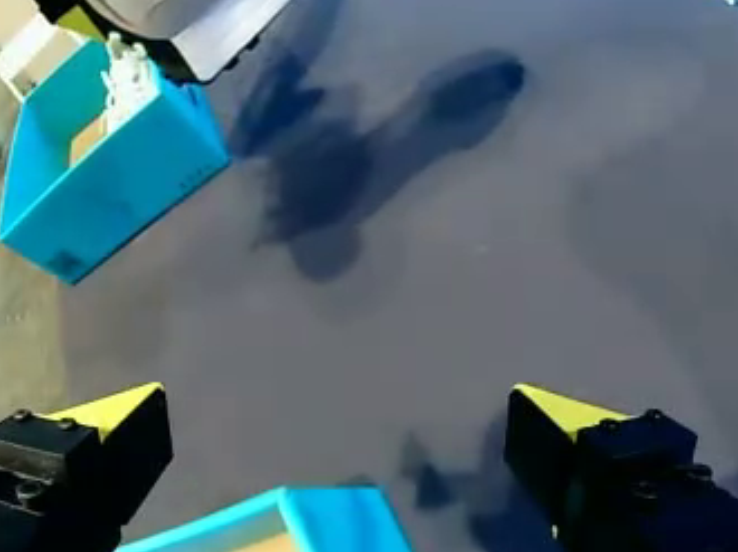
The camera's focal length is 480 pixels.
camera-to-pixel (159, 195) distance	0.540 m
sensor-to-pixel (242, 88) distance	0.618 m
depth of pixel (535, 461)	0.095 m
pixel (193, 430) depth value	0.427 m
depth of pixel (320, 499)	0.257 m
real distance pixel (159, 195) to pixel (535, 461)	0.552 m
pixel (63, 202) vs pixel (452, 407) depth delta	0.115 m
